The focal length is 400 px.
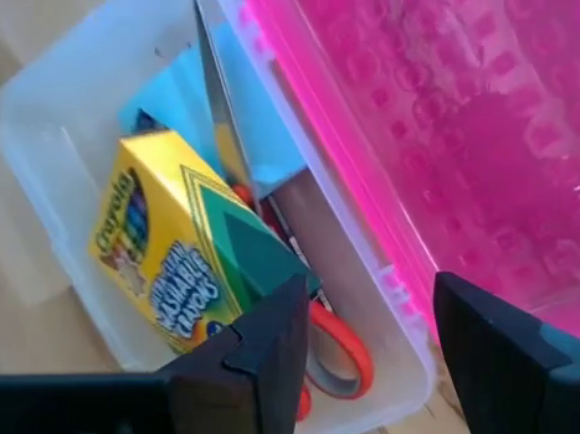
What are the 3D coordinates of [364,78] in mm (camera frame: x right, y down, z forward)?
(35, -65, 187)

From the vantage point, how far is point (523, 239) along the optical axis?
0.17 meters

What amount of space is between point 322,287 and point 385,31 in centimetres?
12.6

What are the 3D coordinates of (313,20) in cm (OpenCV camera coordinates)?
(1.2, -9.4, 19.2)

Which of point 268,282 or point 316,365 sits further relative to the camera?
point 316,365

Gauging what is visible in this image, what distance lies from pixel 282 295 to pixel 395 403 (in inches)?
5.70

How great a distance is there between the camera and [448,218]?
180 mm

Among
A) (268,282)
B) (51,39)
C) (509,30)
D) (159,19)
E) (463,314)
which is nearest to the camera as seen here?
(463,314)

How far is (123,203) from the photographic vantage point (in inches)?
5.97

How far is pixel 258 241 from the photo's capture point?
14.5 centimetres

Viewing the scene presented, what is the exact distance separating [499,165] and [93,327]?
0.24 metres

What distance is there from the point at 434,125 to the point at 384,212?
0.152 feet

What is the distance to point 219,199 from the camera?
14.7 centimetres

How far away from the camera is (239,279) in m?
0.13

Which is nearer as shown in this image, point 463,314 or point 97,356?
point 463,314

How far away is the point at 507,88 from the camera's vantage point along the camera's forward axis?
0.17 m

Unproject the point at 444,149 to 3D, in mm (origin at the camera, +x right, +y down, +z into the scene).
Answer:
(71, -31, 178)

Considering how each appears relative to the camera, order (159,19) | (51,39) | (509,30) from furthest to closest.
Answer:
1. (51,39)
2. (159,19)
3. (509,30)

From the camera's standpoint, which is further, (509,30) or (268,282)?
(509,30)

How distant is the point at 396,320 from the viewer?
0.18 meters

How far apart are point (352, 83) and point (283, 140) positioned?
4.3cm

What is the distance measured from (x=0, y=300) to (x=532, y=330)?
0.30 meters

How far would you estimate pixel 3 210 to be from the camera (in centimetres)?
26.4
